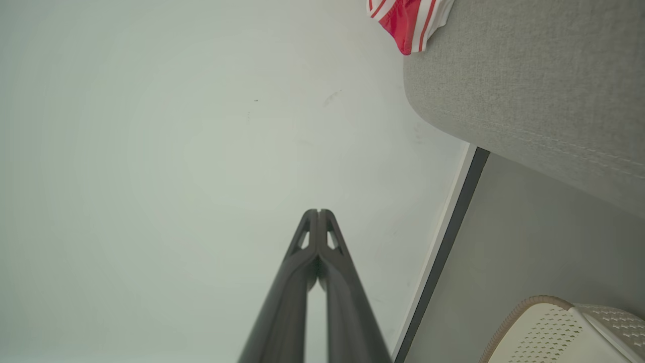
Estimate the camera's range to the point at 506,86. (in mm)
190 millimetres

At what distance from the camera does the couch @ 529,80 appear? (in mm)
168 millimetres

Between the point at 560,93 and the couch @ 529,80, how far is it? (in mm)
27 millimetres

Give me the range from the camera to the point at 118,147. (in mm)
566 millimetres

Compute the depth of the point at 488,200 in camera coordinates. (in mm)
638 millimetres

